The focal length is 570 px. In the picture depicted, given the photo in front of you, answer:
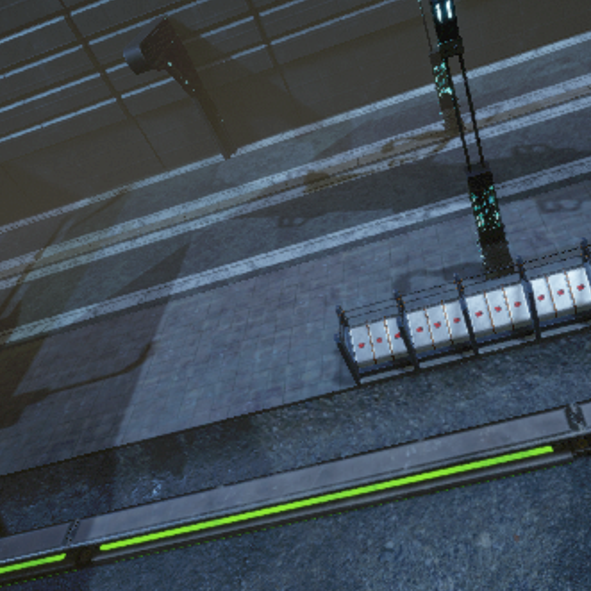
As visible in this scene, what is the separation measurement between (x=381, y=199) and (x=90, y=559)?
37.6 ft

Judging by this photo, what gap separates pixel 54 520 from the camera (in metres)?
13.3

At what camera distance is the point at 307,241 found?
16.4 metres

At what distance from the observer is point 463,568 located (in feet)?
28.0

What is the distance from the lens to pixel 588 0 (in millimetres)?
19689

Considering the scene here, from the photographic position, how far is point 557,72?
18577 mm

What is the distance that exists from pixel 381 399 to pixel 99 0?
1777cm

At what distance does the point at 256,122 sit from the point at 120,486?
50.8ft

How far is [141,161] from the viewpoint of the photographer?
83.1 feet

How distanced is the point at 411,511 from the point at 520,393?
3.05m

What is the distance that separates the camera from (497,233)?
11.4 m

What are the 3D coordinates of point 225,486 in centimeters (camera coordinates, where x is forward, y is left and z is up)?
(1116, 127, -374)

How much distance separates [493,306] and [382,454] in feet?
11.6

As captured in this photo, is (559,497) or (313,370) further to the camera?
(313,370)

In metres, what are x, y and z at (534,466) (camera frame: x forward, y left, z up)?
(9.19, -4.20, -3.01)

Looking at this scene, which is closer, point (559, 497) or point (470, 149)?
point (559, 497)

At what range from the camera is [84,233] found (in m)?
23.5

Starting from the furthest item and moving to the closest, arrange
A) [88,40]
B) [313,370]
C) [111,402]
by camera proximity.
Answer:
[88,40] > [111,402] > [313,370]

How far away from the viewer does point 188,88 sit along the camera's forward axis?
22064mm

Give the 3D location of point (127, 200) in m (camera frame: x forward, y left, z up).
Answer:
(24.40, 6.20, 3.50)

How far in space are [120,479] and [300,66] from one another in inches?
630

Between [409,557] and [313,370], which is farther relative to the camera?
[313,370]

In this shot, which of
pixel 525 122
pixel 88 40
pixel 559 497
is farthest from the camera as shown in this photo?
pixel 88 40
